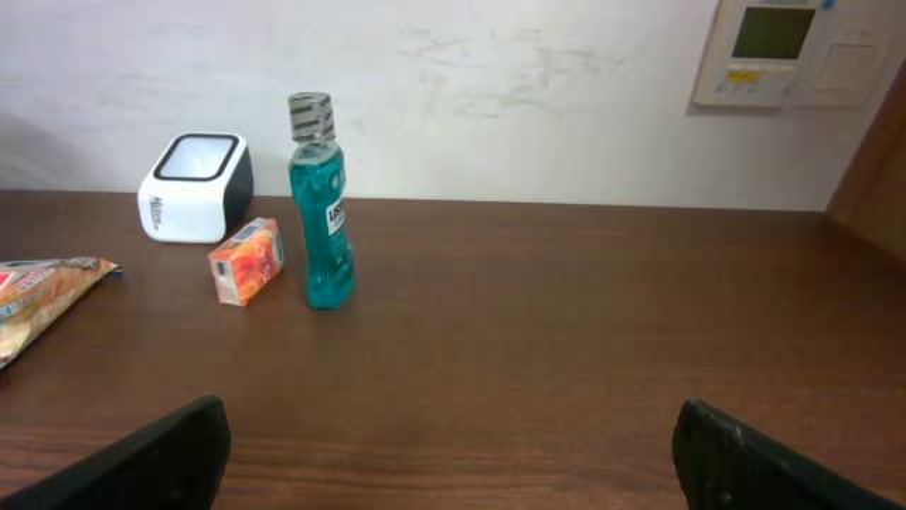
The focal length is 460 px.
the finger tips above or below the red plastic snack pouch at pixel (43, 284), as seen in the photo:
Below.
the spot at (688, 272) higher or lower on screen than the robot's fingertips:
Higher.
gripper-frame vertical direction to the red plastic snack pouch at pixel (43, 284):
Down.
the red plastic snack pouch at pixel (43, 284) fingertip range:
42.2cm.
